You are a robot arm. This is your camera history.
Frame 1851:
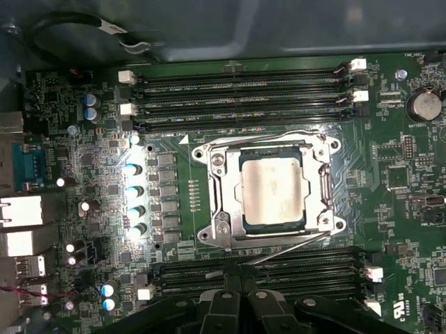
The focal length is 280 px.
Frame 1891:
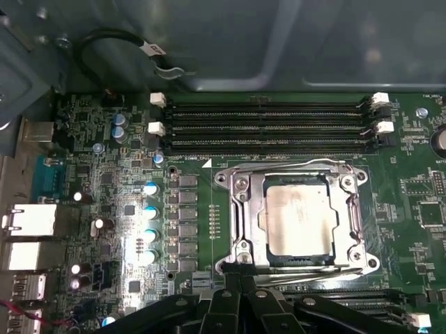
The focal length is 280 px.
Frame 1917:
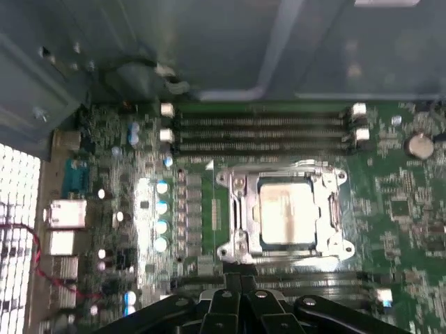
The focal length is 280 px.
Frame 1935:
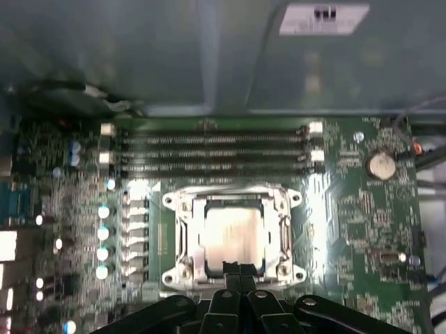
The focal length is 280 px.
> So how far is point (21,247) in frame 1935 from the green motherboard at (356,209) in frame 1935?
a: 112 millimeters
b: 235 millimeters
b: 235 millimeters
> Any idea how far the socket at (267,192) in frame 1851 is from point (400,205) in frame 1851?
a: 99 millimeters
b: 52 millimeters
a: 99 millimeters
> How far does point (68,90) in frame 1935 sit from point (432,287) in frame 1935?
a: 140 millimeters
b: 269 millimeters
b: 269 millimeters
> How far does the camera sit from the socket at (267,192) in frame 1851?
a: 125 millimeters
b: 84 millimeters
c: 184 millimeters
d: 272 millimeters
c: 184 millimeters
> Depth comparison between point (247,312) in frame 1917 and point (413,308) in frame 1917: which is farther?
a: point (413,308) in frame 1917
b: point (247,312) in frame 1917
a: point (413,308) in frame 1917
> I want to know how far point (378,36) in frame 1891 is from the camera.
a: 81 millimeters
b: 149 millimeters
b: 149 millimeters
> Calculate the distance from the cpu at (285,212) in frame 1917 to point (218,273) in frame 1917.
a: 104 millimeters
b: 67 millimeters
b: 67 millimeters
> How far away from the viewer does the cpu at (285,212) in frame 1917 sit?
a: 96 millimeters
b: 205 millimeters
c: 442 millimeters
b: 205 millimeters
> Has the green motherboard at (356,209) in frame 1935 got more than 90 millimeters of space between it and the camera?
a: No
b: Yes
b: Yes
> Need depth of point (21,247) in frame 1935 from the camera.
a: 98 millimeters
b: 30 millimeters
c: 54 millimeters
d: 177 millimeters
d: 177 millimeters
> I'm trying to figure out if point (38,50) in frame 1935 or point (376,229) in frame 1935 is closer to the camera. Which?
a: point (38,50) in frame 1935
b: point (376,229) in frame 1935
a: point (38,50) in frame 1935
